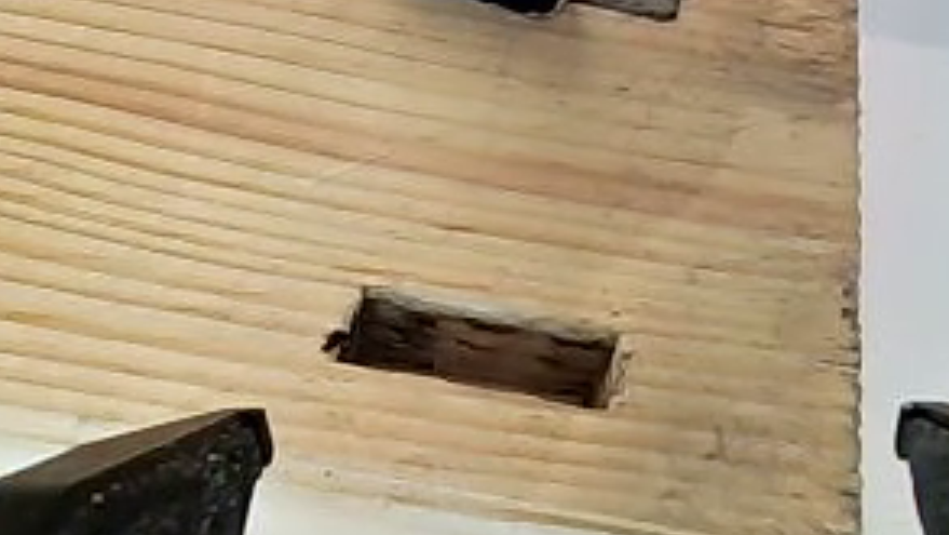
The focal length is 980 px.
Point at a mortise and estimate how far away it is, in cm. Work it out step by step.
Position in the image: (542, 358)
Edges: (351, 324), (613, 372)
Apparent size = sqrt((613 - 351)**2 + (372 - 324)**2) = 266 px
Physical size ~ 3.8 cm
Distance from the camera = focal length * physical size / apparent size = 980 * 3.8 / 266 = 14.0 cm
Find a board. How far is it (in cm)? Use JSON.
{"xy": [46, 154], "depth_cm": 15.3}
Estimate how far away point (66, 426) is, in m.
0.12
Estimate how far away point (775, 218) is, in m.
0.16
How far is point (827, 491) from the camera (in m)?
0.13
